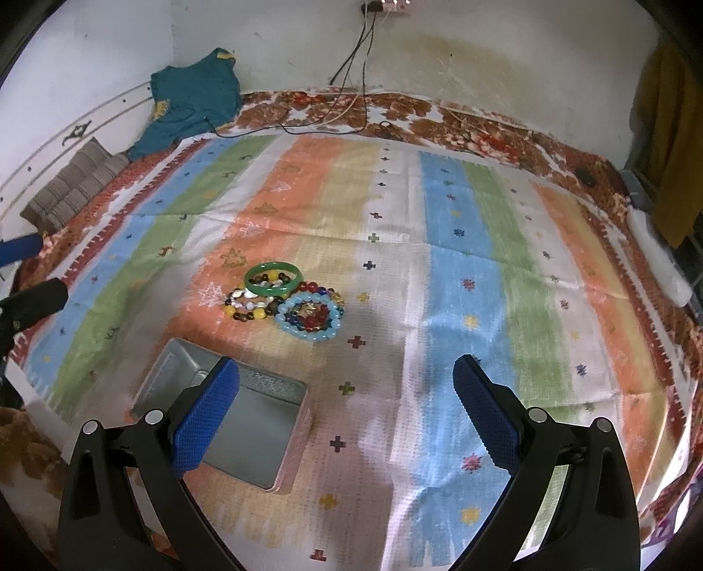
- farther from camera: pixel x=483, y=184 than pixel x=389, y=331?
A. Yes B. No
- A
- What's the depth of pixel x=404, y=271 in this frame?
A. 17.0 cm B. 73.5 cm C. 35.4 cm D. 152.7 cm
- C
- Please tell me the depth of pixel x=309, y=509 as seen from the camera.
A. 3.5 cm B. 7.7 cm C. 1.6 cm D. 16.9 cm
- D
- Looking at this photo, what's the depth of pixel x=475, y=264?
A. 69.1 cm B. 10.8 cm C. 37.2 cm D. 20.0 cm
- C
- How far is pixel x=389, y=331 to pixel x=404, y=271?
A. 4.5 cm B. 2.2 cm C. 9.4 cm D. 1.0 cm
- C
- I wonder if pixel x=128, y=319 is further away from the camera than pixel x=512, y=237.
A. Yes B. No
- B
